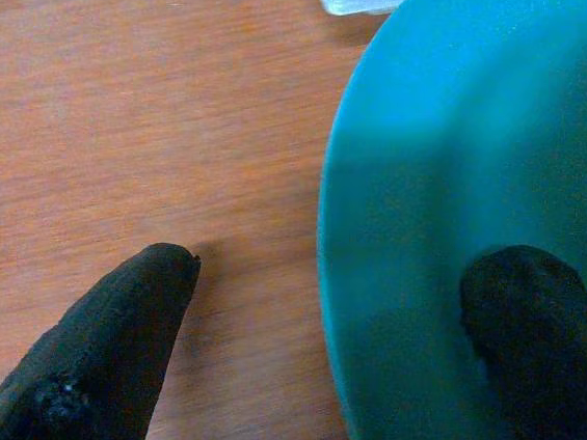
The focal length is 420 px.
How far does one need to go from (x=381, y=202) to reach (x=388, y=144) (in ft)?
0.049

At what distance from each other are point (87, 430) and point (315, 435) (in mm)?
54

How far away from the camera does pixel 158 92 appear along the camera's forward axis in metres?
0.144

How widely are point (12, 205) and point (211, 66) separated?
0.079 m

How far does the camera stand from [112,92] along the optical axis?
0.146 metres

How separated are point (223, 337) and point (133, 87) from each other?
0.312ft

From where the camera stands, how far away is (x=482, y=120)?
11.0cm

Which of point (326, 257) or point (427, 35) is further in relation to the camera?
point (427, 35)

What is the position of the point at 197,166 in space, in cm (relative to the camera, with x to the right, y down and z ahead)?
(-3.0, -1.7, 13.0)

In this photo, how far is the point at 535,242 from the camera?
0.102m

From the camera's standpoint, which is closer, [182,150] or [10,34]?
[182,150]

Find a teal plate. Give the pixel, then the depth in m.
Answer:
(455, 184), 0.103 m

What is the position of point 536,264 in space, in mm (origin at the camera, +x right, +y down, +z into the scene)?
(48, 9, 81)

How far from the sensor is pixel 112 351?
0.064 meters

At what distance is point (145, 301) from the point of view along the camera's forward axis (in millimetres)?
76

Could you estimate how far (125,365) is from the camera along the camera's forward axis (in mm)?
67

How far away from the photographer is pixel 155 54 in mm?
153

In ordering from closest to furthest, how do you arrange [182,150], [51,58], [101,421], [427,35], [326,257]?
[101,421] < [326,257] < [427,35] < [182,150] < [51,58]
